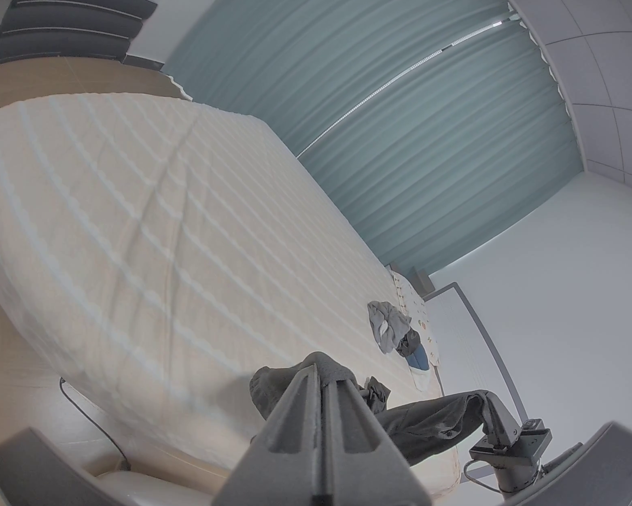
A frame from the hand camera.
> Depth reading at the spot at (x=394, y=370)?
approximately 735 mm
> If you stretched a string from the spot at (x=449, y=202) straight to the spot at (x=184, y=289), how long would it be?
approximately 2004 mm
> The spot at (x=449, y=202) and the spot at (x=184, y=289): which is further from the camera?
the spot at (x=449, y=202)
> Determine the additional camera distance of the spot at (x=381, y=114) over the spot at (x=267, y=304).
approximately 991 mm
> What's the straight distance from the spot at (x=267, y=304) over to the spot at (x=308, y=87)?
approximately 1692 mm
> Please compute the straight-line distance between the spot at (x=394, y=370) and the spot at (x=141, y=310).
approximately 845 mm
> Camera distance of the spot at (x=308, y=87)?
approximately 1387 mm
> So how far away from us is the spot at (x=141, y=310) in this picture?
approximately 222 mm
